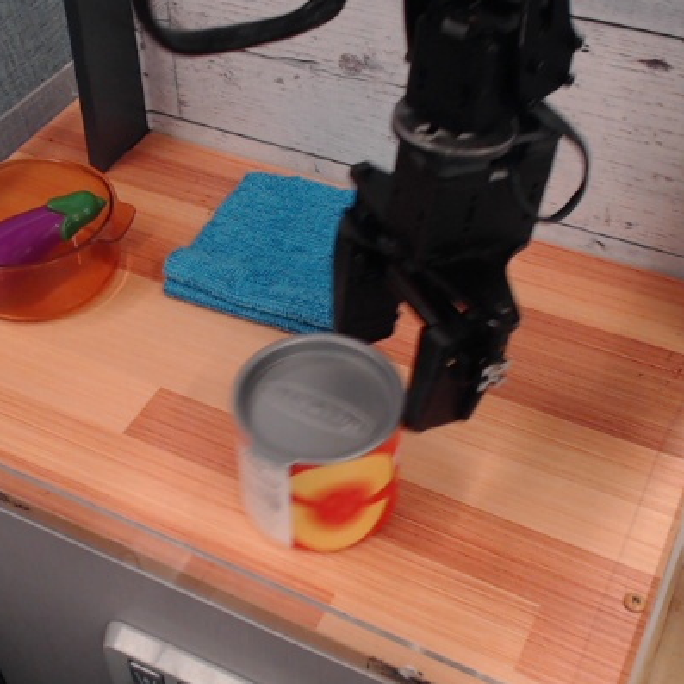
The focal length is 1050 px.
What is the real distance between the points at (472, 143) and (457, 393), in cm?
9.6
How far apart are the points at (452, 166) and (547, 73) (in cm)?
4.0
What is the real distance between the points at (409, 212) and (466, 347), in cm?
4.9
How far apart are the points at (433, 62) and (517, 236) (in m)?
0.075
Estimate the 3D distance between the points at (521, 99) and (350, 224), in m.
0.094
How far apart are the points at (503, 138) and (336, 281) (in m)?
0.103
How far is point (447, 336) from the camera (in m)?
0.345
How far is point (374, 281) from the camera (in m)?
0.407
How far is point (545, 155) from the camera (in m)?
0.345
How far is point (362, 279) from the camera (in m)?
0.404
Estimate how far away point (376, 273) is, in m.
0.404
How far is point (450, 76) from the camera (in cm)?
31.8
